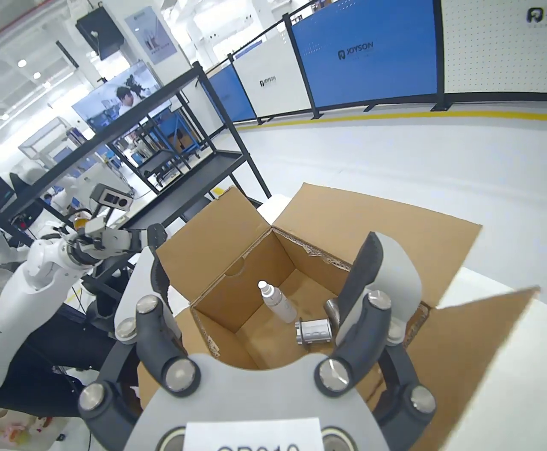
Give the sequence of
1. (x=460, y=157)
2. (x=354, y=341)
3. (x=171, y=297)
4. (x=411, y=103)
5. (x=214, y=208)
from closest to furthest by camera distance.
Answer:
(x=354, y=341) < (x=214, y=208) < (x=171, y=297) < (x=460, y=157) < (x=411, y=103)

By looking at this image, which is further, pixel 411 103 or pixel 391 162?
pixel 411 103

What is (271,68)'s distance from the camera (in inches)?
107.30

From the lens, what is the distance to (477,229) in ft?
0.748

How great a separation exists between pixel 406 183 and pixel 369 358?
1.566m

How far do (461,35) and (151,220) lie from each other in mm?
2338

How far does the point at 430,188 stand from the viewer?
121.6cm

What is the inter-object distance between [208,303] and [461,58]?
2320mm

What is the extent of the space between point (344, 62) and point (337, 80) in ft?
0.711

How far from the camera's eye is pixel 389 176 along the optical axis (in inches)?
56.53

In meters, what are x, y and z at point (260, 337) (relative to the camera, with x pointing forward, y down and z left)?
(0.452, 0.245, 0.019)

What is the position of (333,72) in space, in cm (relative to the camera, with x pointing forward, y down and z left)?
(219.7, -171.7, -71.6)

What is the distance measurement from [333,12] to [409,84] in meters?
0.974

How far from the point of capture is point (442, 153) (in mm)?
1354

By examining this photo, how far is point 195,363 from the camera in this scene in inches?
2.50

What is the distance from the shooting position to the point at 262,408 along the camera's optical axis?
0.055 m

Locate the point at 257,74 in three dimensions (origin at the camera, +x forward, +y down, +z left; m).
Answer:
(2.964, -2.253, 0.174)

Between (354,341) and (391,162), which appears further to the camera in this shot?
(391,162)

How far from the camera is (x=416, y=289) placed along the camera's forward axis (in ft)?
0.245

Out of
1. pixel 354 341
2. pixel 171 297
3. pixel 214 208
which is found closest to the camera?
pixel 354 341

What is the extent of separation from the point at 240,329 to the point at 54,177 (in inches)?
26.37

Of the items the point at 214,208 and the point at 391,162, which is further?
the point at 391,162

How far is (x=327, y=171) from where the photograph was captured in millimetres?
1799
